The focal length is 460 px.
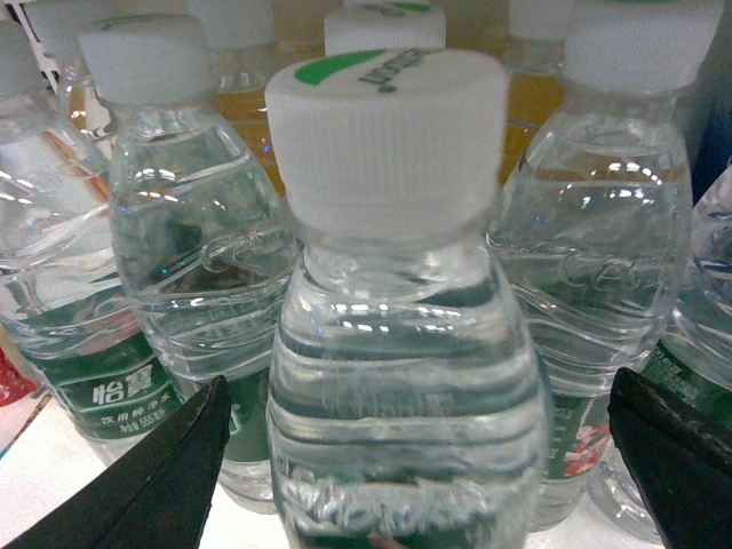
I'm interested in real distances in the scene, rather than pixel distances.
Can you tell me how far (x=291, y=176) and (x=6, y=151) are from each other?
0.432ft

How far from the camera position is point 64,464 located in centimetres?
27.3

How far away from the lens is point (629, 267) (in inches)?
4.80

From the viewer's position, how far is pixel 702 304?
0.146 meters

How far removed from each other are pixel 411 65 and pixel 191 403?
0.242 feet

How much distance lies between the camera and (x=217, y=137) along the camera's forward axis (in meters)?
0.137

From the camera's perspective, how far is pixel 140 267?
0.143 metres

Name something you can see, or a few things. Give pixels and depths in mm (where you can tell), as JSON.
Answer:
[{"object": "water", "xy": [407, 344]}, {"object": "ridged white plastic cap", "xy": [388, 138], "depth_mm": 57}]

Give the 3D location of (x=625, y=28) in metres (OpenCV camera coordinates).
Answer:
(0.053, -0.054, 0.095)

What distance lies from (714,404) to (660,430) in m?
0.097

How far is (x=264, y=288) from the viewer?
0.156m

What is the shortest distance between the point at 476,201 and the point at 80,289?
15.7 centimetres

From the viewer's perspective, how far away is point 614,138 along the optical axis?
0.115 m

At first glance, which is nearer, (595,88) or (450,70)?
(450,70)

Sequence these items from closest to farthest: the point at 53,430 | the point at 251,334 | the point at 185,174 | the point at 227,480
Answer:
1. the point at 185,174
2. the point at 251,334
3. the point at 227,480
4. the point at 53,430

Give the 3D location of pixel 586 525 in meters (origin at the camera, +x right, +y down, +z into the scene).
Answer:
(0.106, 0.121, 0.227)

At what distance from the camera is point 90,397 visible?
0.619ft

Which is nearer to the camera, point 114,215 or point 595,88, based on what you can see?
point 595,88
